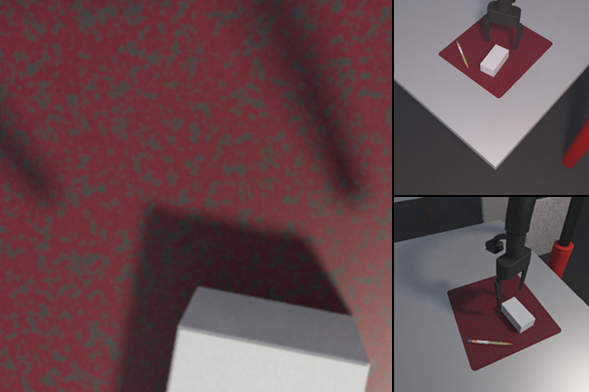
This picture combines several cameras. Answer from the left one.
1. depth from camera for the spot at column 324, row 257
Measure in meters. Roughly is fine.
0.20
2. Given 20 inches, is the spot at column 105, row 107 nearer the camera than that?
yep
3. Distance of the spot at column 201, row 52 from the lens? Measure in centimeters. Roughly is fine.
19
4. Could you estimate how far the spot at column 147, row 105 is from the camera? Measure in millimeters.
200
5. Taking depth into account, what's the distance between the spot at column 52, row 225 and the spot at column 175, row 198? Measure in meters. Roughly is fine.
0.04
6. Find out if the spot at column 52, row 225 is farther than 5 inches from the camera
yep
